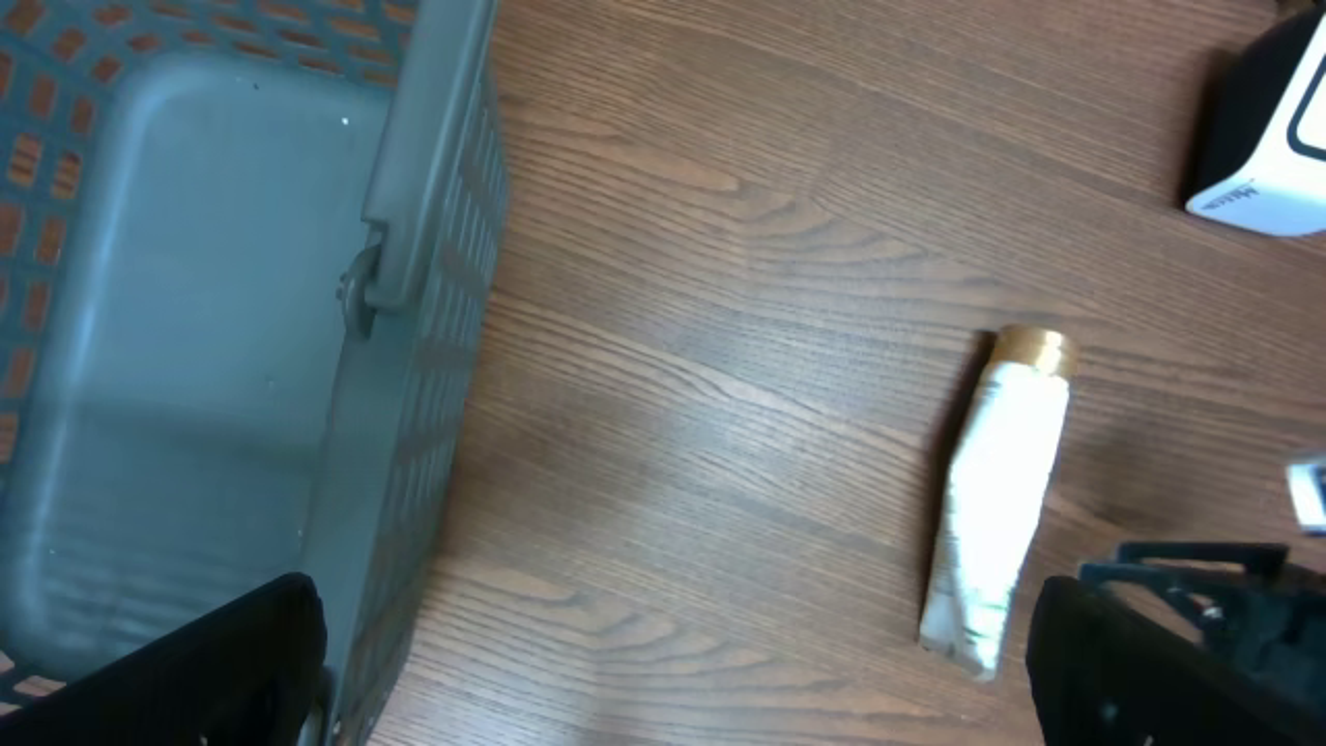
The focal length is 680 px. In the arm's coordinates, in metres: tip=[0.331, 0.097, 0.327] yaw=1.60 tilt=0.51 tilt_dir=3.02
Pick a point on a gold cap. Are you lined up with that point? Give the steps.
Gold cap: pixel (1028, 345)
Spot straight below the gripper: (620, 451)
Error right in the picture ≈ 0.257 m
Error up in the picture ≈ 0.069 m
Picture right, in the arm's axes = (cos(yaw), sin(yaw)) = (cos(1.60), sin(1.60)) = (-0.029, 1.000)
Picture up, in the arm's axes = (-sin(yaw), cos(yaw)) = (-1.000, -0.029)
Move = error right × picture right + error up × picture up = 0.257 × (-0.029, 1.000) + 0.069 × (-1.000, -0.029) = (-0.076, 0.255) m
Goal = tip + move = (0.331, 0.097) + (-0.076, 0.255) = (0.255, 0.352) m
Distance to move = √((-0.076)² + 0.255²) = 0.266 m
Lined up (within 0.02 m)? 0.266 ≥ 0.02, so no
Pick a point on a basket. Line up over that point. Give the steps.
Basket: pixel (255, 177)
Spot straight below the gripper: (620, 451)
Error right in the picture ≈ -0.222 m
Error up in the picture ≈ 0.167 m
Picture right, in the arm's axes = (cos(yaw), sin(yaw)) = (cos(1.60), sin(1.60)) = (-0.029, 1.000)
Picture up, in the arm's axes = (-sin(yaw), cos(yaw)) = (-1.000, -0.029)
Move = error right × picture right + error up × picture up = -0.222 × (-0.029, 1.000) + 0.167 × (-1.000, -0.029) = (-0.161, -0.227) m
Goal = tip + move = (0.331, 0.097) + (-0.161, -0.227) = (0.170, -0.130) m
Distance to move = √((-0.161)² + (-0.227)²) = 0.278 m
Lined up to begin with (within 0.02 m)? 0.278 ≥ 0.02, so no
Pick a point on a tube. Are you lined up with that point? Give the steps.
Tube: pixel (1005, 448)
Spot straight below the gripper: (620, 451)
Error right in the picture ≈ 0.234 m
Error up in the picture ≈ 0.004 m
Picture right, in the arm's axes = (cos(yaw), sin(yaw)) = (cos(1.60), sin(1.60)) = (-0.029, 1.000)
Picture up, in the arm's axes = (-sin(yaw), cos(yaw)) = (-1.000, -0.029)
Move = error right × picture right + error up × picture up = 0.234 × (-0.029, 1.000) + 0.004 × (-1.000, -0.029) = (-0.011, 0.234) m
Goal = tip + move = (0.331, 0.097) + (-0.011, 0.234) = (0.320, 0.331) m
Distance to move = √((-0.011)² + 0.234²) = 0.234 m
Lined up (within 0.02 m)? 0.234 ≥ 0.02, so no
